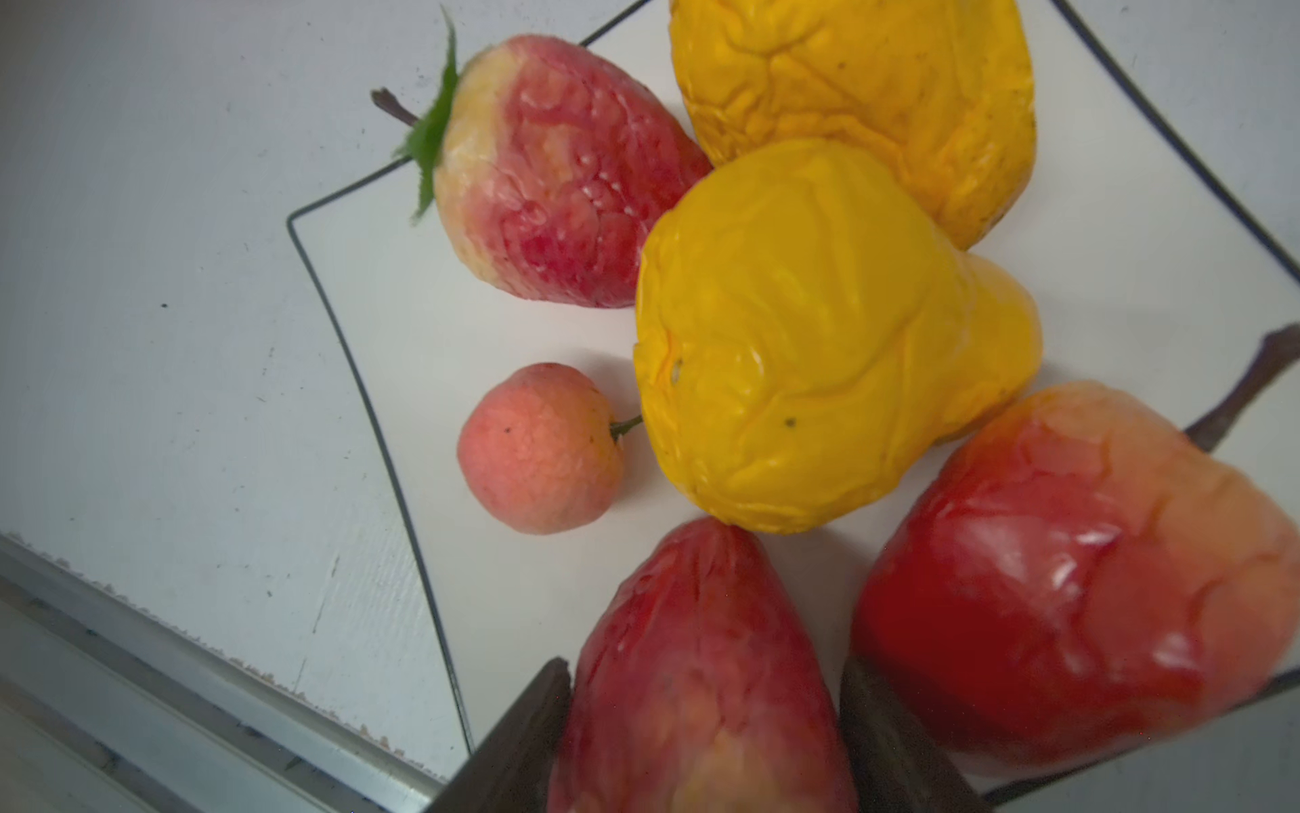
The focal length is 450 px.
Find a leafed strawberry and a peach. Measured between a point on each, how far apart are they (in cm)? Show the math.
Leafed strawberry: pixel (563, 175), depth ≈ 9.2 cm
Peach: pixel (539, 446), depth ≈ 10.0 cm
Offset in the image plane ≈ 5.3 cm
Depth offset = 10.0 - 9.2 = 0.8 cm
Straight-line distance = √(offset in the image plane² + depth offset²) = √(5.3² + 0.8²) = 5.4 cm
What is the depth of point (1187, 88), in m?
0.112
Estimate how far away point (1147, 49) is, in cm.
11.6
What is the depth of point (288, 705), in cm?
15.5
